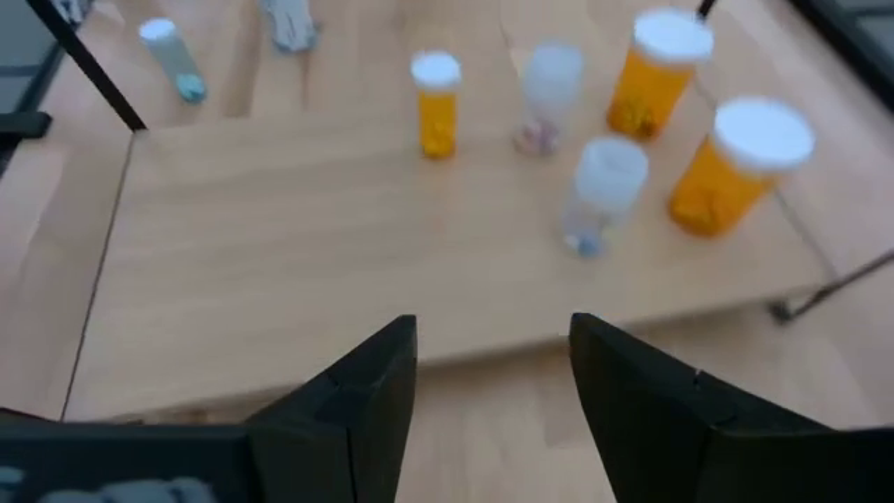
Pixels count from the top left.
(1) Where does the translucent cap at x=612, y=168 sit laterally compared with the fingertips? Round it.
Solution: 6 cm to the right.
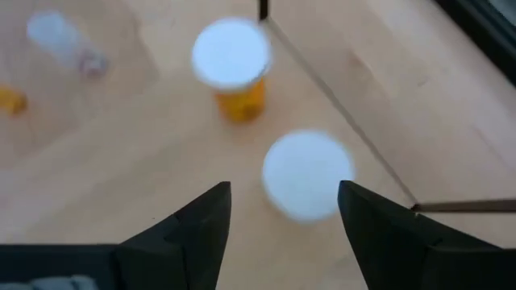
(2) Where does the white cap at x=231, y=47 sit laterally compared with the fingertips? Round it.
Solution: 3 cm to the left.
